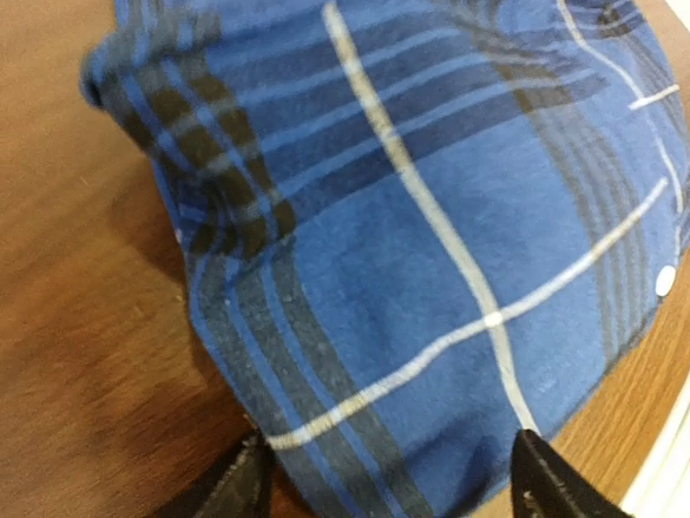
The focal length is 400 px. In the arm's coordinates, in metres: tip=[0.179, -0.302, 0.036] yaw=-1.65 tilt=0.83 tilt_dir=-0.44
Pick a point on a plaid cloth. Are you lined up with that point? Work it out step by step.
Plaid cloth: pixel (431, 175)
Where the gripper would land if it went straight down: (391, 452)
Error right in the picture ≈ 0.001 m
Error up in the picture ≈ 0.067 m
Picture right, in the arm's axes = (cos(yaw), sin(yaw)) = (cos(-1.65), sin(-1.65)) = (-0.079, -0.997)
Picture up, in the arm's axes = (-sin(yaw), cos(yaw)) = (0.997, -0.079)
Move = error right * picture right + error up * picture up = 0.001 * (-0.079, -0.997) + 0.067 * (0.997, -0.079) = (0.067, -0.006) m
Goal = tip + move = (0.179, -0.302) + (0.067, -0.006) = (0.246, -0.308) m
Distance to move = sqrt(0.067^2 + (-0.006)^2) = 0.067 m
Lined up (within 0.02 m)? 0.067 >= 0.02, so no
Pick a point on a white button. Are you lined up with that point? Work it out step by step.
White button: pixel (664, 282)
Where the gripper would land if it went straight down: (391, 452)
Error right in the picture ≈ 0.114 m
Error up in the picture ≈ 0.051 m
Picture right, in the arm's axes = (cos(yaw), sin(yaw)) = (cos(-1.65), sin(-1.65)) = (-0.079, -0.997)
Picture up, in the arm's axes = (-sin(yaw), cos(yaw)) = (0.997, -0.079)
Move = error right * picture right + error up * picture up = 0.114 * (-0.079, -0.997) + 0.051 * (0.997, -0.079) = (0.042, -0.118) m
Goal = tip + move = (0.179, -0.302) + (0.042, -0.118) = (0.221, -0.420) m
Distance to move = sqrt(0.042^2 + (-0.118)^2) = 0.125 m
Lined up (within 0.02 m)? 0.125 >= 0.02, so no
